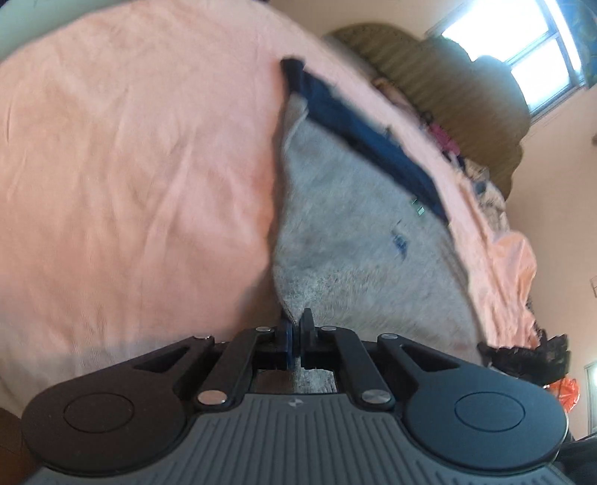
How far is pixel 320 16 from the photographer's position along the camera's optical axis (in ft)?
3.69

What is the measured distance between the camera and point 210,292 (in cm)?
14.5

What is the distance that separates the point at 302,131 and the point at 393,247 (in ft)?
0.53

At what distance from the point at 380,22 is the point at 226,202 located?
1622mm

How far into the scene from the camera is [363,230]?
0.869ft

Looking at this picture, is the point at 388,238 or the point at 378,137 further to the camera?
the point at 378,137

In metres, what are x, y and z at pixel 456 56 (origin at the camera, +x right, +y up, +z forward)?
(0.985, 1.149, 1.176)

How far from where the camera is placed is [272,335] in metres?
0.10

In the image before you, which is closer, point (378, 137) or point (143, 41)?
point (143, 41)

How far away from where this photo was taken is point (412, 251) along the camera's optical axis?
328 mm

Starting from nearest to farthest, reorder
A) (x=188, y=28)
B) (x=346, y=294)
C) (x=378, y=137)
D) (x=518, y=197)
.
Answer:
(x=346, y=294) < (x=188, y=28) < (x=378, y=137) < (x=518, y=197)

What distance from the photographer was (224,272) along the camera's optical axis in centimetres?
15.6

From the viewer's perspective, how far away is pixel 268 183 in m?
0.21

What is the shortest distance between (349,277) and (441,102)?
183.1 cm

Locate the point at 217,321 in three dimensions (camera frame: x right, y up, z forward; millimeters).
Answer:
(-40, -40, 140)

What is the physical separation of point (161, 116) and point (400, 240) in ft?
0.92

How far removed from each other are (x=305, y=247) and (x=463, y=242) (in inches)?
20.13

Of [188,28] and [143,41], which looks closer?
[143,41]

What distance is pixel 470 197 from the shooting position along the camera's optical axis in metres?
0.83

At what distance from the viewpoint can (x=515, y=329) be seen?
0.59m

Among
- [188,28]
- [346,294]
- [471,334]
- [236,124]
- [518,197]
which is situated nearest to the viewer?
[346,294]

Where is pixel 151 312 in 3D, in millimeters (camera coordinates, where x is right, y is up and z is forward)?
(-68, -32, 119)

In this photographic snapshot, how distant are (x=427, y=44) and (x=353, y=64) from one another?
1.578ft
